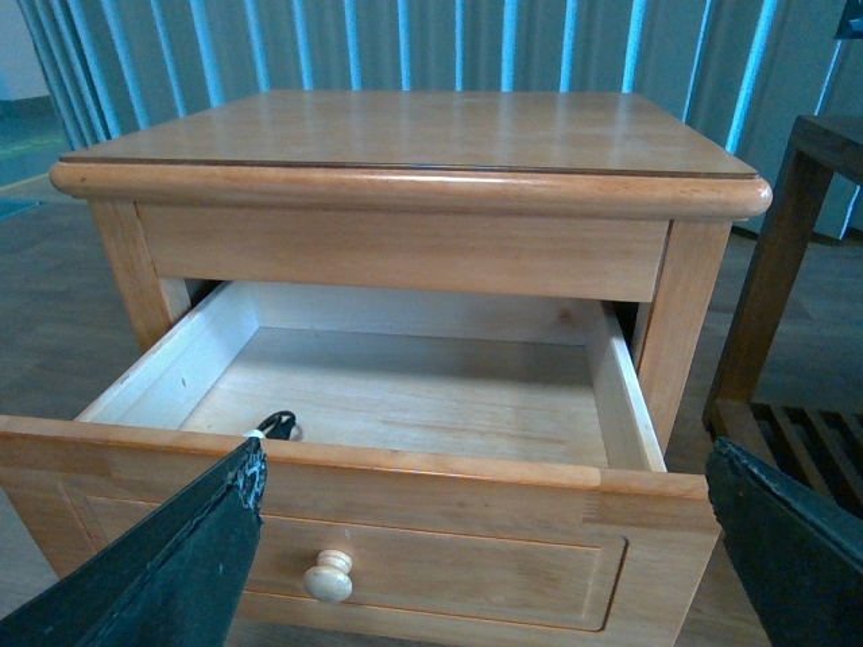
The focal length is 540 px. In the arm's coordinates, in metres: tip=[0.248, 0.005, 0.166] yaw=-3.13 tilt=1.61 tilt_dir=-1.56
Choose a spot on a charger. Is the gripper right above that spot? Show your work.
Charger: at (277, 426)
Spot straight below the gripper: below the image
Error right in the image ≈ -0.127 m
Error up in the image ≈ 0.236 m
Image right, in the arm's axes = (cos(yaw), sin(yaw)) = (cos(-3.13), sin(-3.13)) = (-1.000, -0.012)
Image up, in the arm's axes = (-sin(yaw), cos(yaw)) = (0.012, -1.000)
Move = error right × image right + error up × image up = -0.127 × (-1.000, -0.012) + 0.236 × (0.012, -1.000) = (0.130, -0.234) m
New position = tip + move = (0.248, 0.005) + (0.130, -0.234) = (0.378, -0.229) m
Distance to move = √(0.130² + (-0.234)²) = 0.268 m
Lined up (within 0.02 m)? 0.268 ≥ 0.02, so no
